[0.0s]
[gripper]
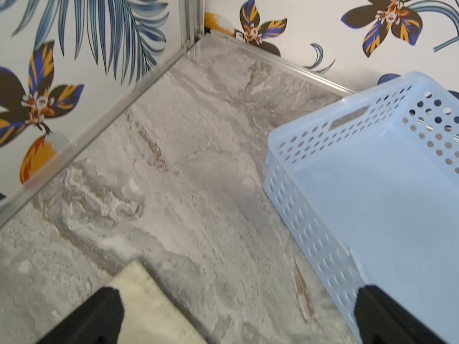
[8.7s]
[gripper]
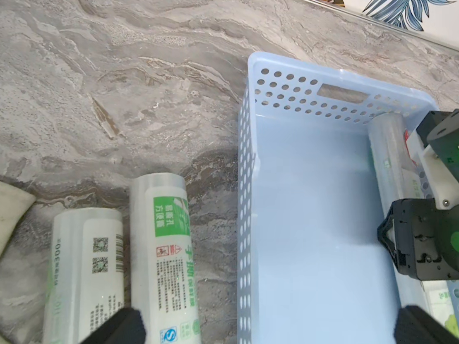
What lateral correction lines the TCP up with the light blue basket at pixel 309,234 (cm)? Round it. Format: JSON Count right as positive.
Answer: {"right_cm": 4}
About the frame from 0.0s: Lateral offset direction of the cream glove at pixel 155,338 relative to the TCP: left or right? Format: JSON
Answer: {"value": "left"}
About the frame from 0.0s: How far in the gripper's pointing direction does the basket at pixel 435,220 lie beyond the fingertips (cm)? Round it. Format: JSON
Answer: {"value_cm": 19}
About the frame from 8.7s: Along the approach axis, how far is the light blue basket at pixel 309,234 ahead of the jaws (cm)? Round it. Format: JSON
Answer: {"value_cm": 18}
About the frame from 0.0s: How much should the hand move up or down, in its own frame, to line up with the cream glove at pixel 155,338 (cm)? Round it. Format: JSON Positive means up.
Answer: {"up_cm": -13}
